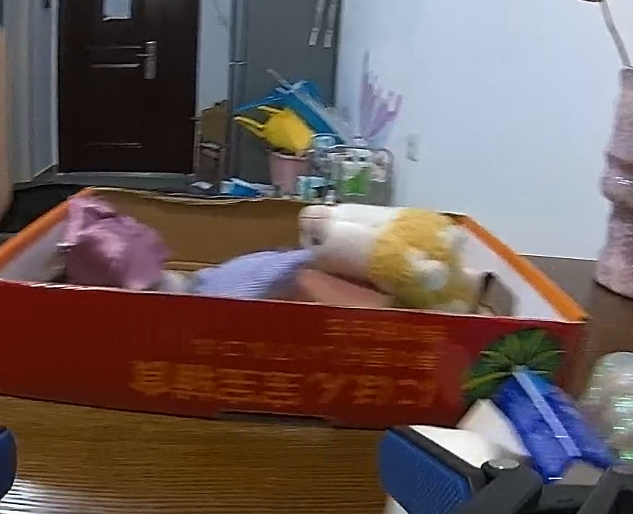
Q1. What's the depth to the spot at pixel (494, 209)? Report lengths in cm. Answer in a sentence.
A1. The depth is 138 cm.

Q2. Where along the depth axis is the spot at pixel (490, 153), counting from the camera? Report lengths in cm. Tell me briefly.
A2. 140 cm from the camera.

Q3. hey which is further back, the spot at pixel (409, 398) or the spot at pixel (314, 221)
Answer in a sentence.
A3. The spot at pixel (314, 221) is the more distant one.

Q4. Based on this photo, what's the distance between the spot at pixel (521, 43) and the spot at pixel (591, 74)? Report lengths in cm. Tell me briefly.
A4. About 29 cm, straight-line.

Q5. How do the spot at pixel (591, 74) and the spot at pixel (554, 381) compare, which is closer to the camera? Answer in a sentence.
A5. The spot at pixel (554, 381) is closest.

Q6. Distance of the spot at pixel (494, 209) relative to the spot at pixel (554, 381)? Report lengths in cm. Tell me briefly.
A6. Looks like 114 cm.

